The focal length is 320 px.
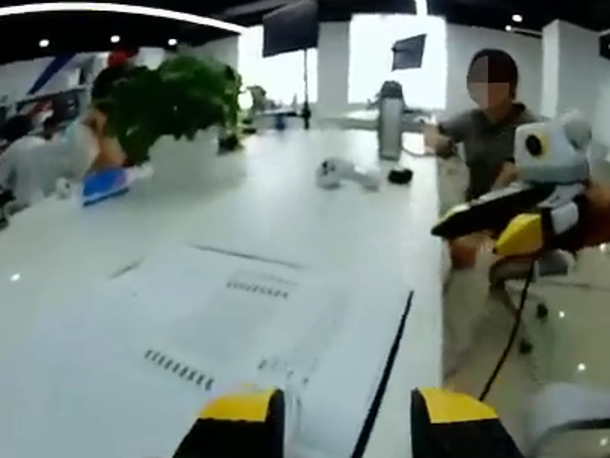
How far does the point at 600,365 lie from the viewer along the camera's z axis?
94.0 centimetres

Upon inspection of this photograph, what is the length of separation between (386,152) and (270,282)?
71.7cm

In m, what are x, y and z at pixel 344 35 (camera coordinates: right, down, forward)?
(0.561, -3.286, 4.651)

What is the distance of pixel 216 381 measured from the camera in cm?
18.2

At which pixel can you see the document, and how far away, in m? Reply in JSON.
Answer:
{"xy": [161, 371], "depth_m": 0.189}

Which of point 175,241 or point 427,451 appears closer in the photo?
point 427,451

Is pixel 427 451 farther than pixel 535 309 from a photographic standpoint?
No

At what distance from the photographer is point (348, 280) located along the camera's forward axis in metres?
0.29

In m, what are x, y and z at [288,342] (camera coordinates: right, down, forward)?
(-0.013, 0.080, 0.215)

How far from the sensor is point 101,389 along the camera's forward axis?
0.557 feet

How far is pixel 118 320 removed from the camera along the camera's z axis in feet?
0.79

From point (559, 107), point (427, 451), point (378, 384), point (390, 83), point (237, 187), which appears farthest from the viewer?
point (559, 107)

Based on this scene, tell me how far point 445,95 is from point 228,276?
17.760 feet

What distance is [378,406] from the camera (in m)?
0.17

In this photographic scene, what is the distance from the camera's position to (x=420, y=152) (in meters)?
1.00

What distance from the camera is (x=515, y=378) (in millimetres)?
1031

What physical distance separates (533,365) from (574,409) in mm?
1231

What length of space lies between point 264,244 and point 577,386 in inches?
16.07
